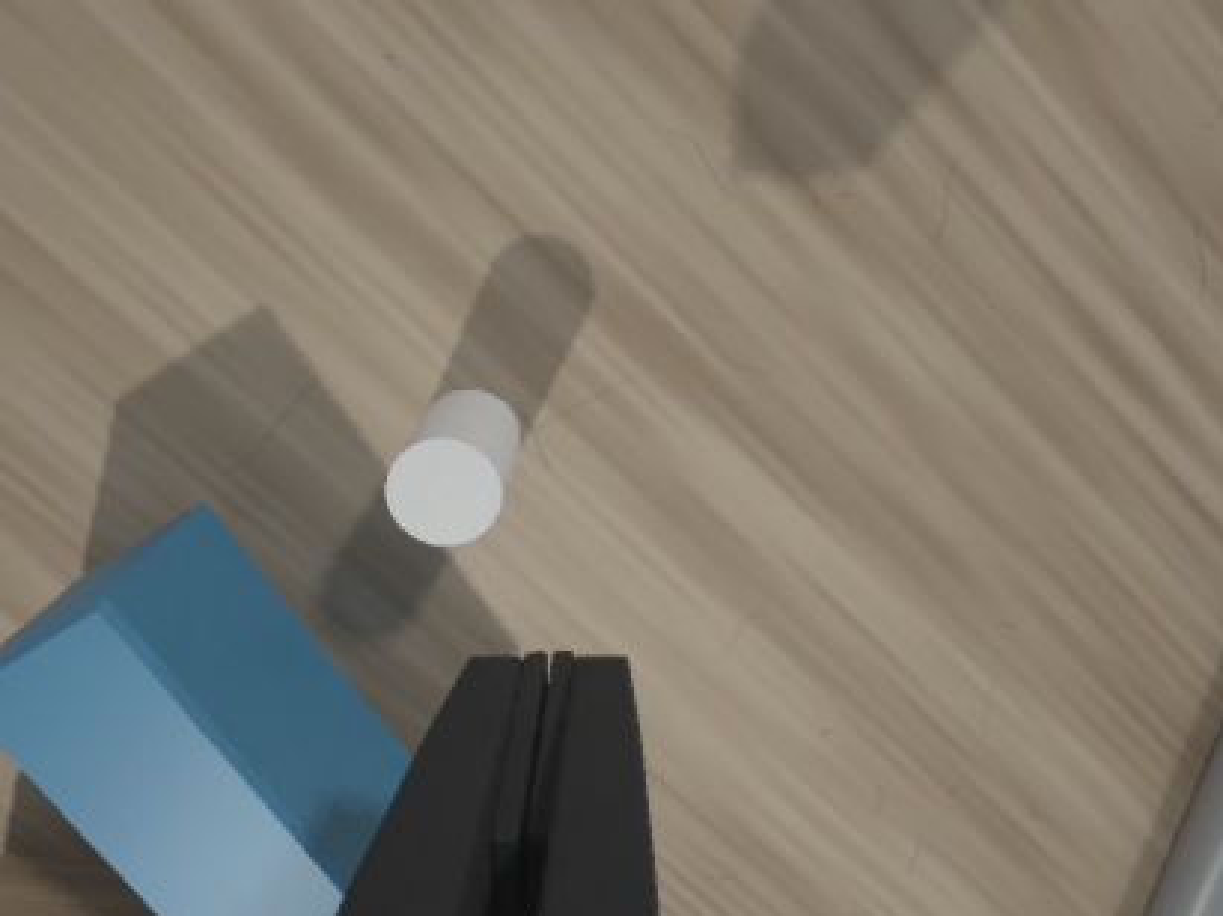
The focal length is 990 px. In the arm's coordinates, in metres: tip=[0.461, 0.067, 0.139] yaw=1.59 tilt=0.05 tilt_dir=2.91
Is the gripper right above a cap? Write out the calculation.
Cap: at (453, 468)
Spot straight below the gripper: (577, 500)
Gap right in the picture ≈ -0.016 m
Gap up in the picture ≈ 0.016 m
Picture right, in the arm's axes = (cos(yaw), sin(yaw)) = (cos(1.59), sin(1.59)) = (-0.019, 1.000)
Picture up, in the arm's axes = (-sin(yaw), cos(yaw)) = (-1.000, -0.019)
Move = gap right × picture right + gap up × picture up = -0.016 × (-0.019, 1.000) + 0.016 × (-1.000, -0.019) = (-0.016, -0.016) m
Goal = tip + move = (0.461, 0.067) + (-0.016, -0.016) = (0.445, 0.051) m
Length of the move = √((-0.016)² + (-0.016)²) = 0.023 m
Lined up (within 0.02 m)? 0.023 ≥ 0.02, so no
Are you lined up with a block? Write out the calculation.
Block: at (197, 747)
Spot straight below the gripper: (577, 500)
Gap right in the picture ≈ -0.051 m
Gap up in the picture ≈ -0.022 m
Picture right, in the arm's axes = (cos(yaw), sin(yaw)) = (cos(1.59), sin(1.59)) = (-0.019, 1.000)
Picture up, in the arm's axes = (-sin(yaw), cos(yaw)) = (-1.000, -0.019)
Move = gap right × picture right + gap up × picture up = -0.051 × (-0.019, 1.000) + (-0.022) × (-1.000, -0.019) = (0.023, -0.051) m
Goal = tip + move = (0.461, 0.067) + (0.023, -0.051) = (0.484, 0.016) m
Length of the move = √(0.023² + (-0.051)²) = 0.056 m
Lined up (within 0.02 m)? 0.056 ≥ 0.02, so no
